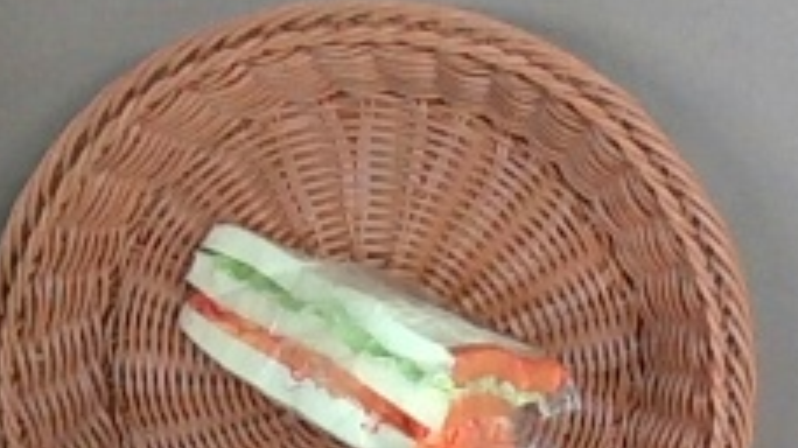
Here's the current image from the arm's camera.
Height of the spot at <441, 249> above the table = 1.6 cm
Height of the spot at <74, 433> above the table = 3.0 cm
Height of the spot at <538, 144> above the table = 1.6 cm
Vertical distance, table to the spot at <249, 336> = 6.2 cm
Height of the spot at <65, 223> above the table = 4.4 cm
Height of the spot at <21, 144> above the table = 0.0 cm
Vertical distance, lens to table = 54.7 cm
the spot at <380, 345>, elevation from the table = 11.0 cm
